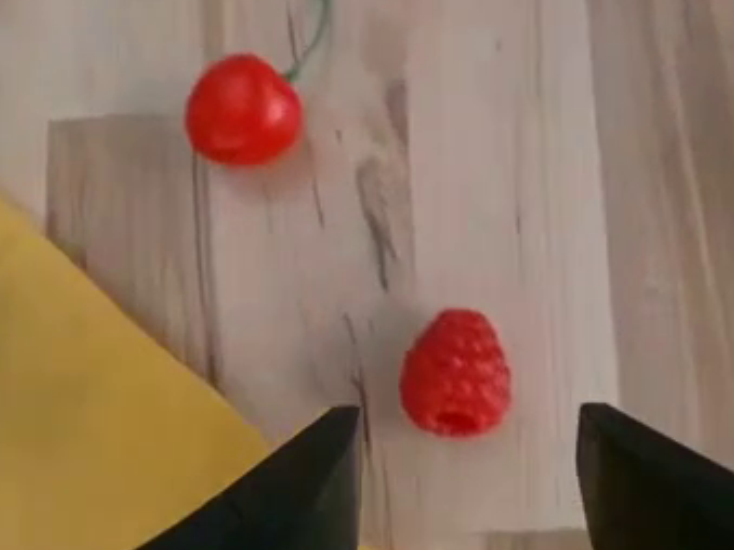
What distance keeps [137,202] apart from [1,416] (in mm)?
56

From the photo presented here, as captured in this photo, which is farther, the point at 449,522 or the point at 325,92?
the point at 325,92

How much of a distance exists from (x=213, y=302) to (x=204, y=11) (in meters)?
0.07

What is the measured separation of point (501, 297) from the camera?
16.0 centimetres

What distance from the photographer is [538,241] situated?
161 millimetres

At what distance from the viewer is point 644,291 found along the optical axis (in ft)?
0.52

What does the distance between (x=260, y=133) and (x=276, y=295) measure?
3.7 centimetres

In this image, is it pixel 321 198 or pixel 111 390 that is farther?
pixel 321 198

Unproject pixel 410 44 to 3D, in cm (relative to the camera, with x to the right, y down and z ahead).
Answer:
(1.1, -5.6, 17.3)

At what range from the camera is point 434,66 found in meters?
0.17

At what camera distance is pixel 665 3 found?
0.555ft

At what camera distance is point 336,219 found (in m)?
0.17

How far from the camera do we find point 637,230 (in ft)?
0.52

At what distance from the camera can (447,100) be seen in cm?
17.0

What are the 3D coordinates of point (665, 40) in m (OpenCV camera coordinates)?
(0.072, -0.056, 0.167)

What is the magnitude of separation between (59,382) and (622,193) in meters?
0.13
